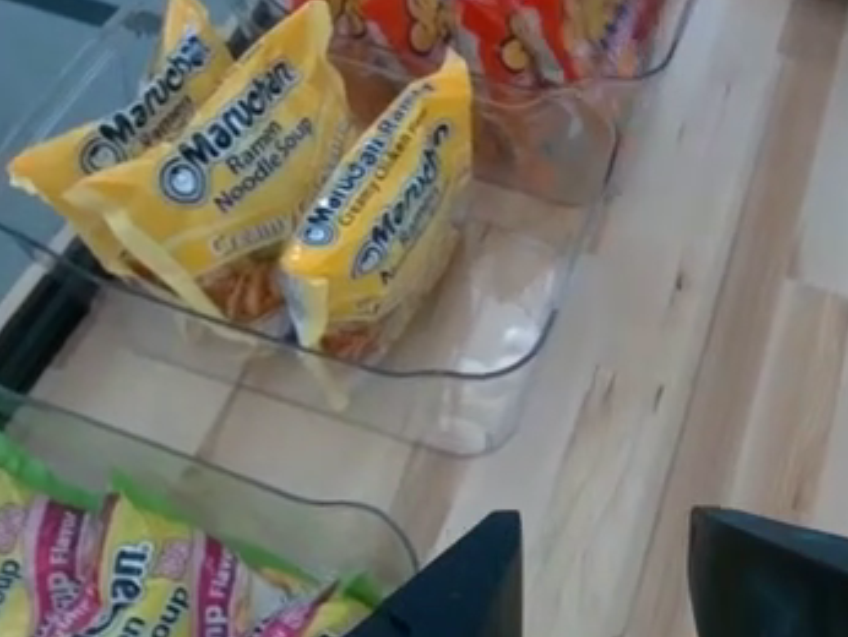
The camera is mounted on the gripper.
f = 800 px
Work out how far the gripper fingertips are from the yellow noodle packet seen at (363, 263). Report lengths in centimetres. The separation between the fingertips and the yellow noodle packet seen at (363, 263) measures 26.2 centimeters.
